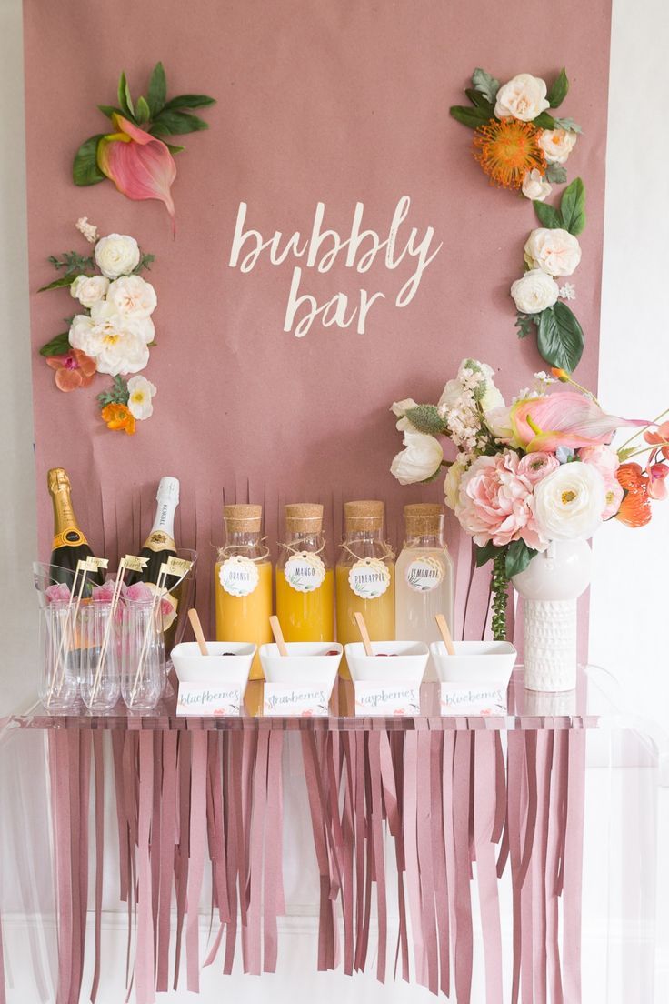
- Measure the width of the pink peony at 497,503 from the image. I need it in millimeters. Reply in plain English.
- The real width of the pink peony at 497,503 is roughly 120 millimeters.
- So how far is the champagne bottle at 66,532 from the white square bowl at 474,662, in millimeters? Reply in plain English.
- The segment joining the champagne bottle at 66,532 and the white square bowl at 474,662 has a length of 730 millimeters.
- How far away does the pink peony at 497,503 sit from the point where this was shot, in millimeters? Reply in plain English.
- The distance from the camera to the pink peony at 497,503 is 1714 millimeters.
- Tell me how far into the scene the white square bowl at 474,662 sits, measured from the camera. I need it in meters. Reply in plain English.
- The white square bowl at 474,662 is at a depth of 1.719 meters.
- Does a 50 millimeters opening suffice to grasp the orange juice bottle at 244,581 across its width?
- Nope.
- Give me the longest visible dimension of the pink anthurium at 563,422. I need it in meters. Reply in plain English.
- The estimated length of the pink anthurium at 563,422 is 0.203 meters.
